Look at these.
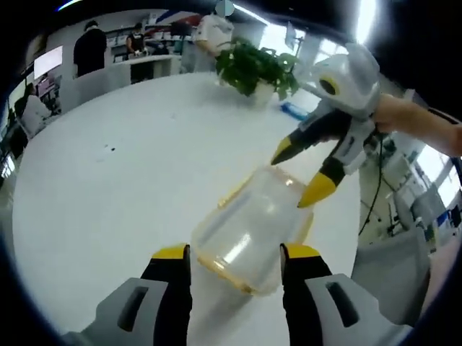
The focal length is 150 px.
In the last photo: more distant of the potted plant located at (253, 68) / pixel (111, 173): The potted plant located at (253, 68)
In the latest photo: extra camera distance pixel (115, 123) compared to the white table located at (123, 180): 0.115m
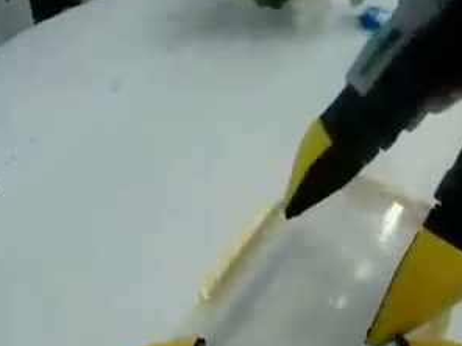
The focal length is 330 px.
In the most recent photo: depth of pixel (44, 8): 2.666m
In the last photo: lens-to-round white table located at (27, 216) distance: 0.281m
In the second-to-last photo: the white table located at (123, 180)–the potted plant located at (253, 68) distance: 0.534m
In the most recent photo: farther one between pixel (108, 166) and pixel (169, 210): Pixel (108, 166)
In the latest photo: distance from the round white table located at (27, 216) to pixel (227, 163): 0.210m
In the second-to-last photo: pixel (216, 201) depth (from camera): 0.260m
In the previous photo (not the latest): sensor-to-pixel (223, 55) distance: 0.476m
